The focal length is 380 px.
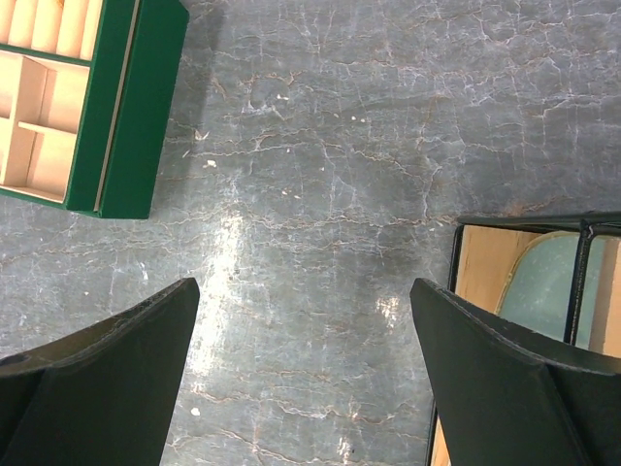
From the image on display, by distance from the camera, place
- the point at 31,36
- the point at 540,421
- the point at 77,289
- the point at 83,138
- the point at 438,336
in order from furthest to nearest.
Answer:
the point at 77,289 > the point at 31,36 > the point at 83,138 > the point at 438,336 > the point at 540,421

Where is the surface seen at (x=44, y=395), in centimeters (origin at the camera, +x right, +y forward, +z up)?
(-4.4, 6.3, -2.7)

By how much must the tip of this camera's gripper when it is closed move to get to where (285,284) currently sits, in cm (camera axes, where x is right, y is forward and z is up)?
(-1.6, 14.9, -1.9)

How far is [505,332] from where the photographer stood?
9.0 cm

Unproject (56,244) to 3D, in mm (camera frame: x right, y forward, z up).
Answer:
(-218, 325, -9)

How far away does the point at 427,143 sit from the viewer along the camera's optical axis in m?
0.281

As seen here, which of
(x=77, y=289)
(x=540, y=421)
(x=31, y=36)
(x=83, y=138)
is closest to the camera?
(x=540, y=421)

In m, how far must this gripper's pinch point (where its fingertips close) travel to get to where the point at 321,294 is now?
0.148

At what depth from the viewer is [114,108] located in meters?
0.247

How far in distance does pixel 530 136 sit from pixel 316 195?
16.0 centimetres

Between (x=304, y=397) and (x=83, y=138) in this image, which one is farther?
(x=304, y=397)

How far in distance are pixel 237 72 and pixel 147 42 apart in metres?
0.067

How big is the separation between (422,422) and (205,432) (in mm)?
174

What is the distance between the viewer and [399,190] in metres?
0.284

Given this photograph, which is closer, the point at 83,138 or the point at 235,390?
the point at 83,138

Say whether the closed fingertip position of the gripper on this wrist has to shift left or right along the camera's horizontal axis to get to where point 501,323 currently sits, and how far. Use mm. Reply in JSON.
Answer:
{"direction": "right", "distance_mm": 51}

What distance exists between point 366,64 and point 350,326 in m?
0.200

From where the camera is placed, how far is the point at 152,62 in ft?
0.893

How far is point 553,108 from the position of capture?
268 mm

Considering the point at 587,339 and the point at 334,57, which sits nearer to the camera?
the point at 587,339

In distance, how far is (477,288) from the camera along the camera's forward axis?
10.42 inches

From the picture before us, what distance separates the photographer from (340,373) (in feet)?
0.963

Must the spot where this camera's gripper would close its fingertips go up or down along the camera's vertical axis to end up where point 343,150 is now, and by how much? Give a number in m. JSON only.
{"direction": "up", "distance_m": 0.084}

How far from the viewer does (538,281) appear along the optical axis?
239 millimetres

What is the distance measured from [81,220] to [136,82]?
0.441ft

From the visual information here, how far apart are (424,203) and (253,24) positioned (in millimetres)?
193

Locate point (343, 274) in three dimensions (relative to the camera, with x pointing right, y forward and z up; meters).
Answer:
(0.027, 0.291, -0.031)
